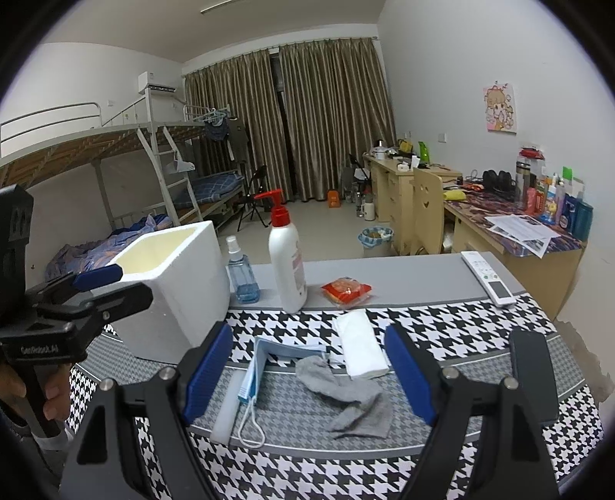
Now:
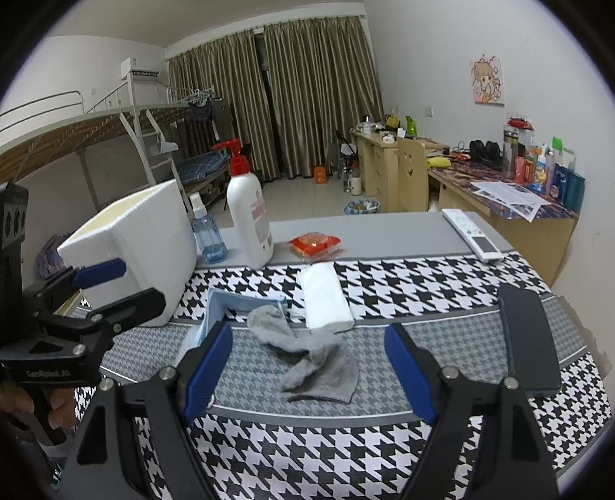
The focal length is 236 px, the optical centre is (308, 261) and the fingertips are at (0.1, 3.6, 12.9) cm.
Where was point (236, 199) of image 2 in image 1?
[278, 250]
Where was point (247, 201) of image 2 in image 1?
[288, 252]
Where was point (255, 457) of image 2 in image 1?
[306, 486]
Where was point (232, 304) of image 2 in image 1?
[274, 350]
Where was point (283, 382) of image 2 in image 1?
[333, 425]
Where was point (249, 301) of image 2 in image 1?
[293, 349]
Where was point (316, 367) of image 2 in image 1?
[362, 412]
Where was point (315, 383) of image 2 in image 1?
[359, 424]
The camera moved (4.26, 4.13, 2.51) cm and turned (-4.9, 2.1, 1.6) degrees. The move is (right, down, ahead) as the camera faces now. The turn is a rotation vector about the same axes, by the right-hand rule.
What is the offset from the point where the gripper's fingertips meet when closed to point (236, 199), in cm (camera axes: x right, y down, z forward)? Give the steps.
Same point in image 1: (278, 250)
Lens distortion: too large to triangulate
Depth ≈ 30.3 cm
Right of the camera ≈ -9.7 cm
Down from the camera ≈ -8.4 cm
Offset = (right, down, depth) - fingertips = (-9.7, -8.4, 30.3) - (0.1, 3.6, 12.9) = (-9.8, -12.0, 17.4) cm
Would closing now pinch that exact spot? no
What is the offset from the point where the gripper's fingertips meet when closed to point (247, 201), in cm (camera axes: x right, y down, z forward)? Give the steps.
Same point in image 1: (288, 252)
Lens distortion: too large to triangulate
Depth ≈ 31.0 cm
Right of the camera ≈ -8.3 cm
Down from the camera ≈ -8.3 cm
Offset = (right, down, depth) - fingertips = (-8.3, -8.3, 31.0) - (0.1, 3.6, 12.9) = (-8.4, -11.9, 18.1) cm
Would closing now pinch that exact spot? no
